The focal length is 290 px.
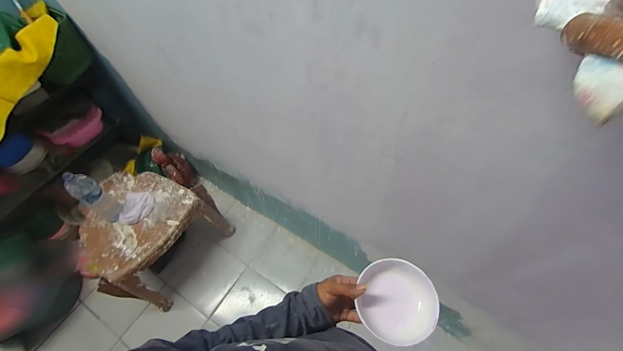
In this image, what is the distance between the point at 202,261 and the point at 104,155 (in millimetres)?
750

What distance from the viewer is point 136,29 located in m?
1.133

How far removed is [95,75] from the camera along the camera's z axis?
125.3 centimetres

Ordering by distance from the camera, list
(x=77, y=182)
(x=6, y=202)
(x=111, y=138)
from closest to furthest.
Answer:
(x=77, y=182) → (x=6, y=202) → (x=111, y=138)

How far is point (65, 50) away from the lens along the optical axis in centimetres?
111.8

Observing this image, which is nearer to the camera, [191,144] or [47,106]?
[47,106]

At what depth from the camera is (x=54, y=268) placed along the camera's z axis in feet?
4.626

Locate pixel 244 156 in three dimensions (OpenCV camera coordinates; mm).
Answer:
(-319, -91, 1361)

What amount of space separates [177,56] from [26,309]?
1.375 metres

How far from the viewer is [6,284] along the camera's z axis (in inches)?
50.17

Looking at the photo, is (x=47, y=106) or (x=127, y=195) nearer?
(x=47, y=106)

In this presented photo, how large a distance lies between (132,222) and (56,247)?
497 millimetres

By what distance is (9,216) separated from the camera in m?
1.204

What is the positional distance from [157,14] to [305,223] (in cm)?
105.5

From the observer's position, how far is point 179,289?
1474mm

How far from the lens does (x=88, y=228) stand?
4.163 ft

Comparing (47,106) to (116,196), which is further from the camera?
(116,196)

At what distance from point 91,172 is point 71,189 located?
0.522m

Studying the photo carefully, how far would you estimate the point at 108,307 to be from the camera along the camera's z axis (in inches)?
56.34

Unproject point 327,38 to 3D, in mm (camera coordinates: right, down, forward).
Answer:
(28, -233, 488)

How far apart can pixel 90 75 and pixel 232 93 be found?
2.139 ft

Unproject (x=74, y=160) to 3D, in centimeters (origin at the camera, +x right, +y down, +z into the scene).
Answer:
(-112.5, -7.3, 135.6)

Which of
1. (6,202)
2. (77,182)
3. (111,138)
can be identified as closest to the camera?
(77,182)
